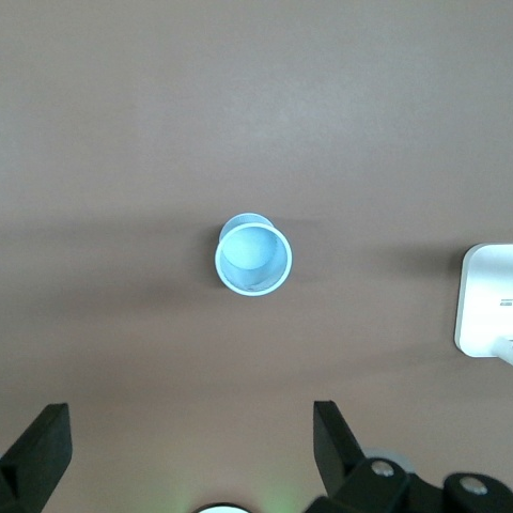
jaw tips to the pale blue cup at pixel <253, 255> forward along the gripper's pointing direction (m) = 0.419
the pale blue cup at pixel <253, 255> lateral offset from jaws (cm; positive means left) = -6.3
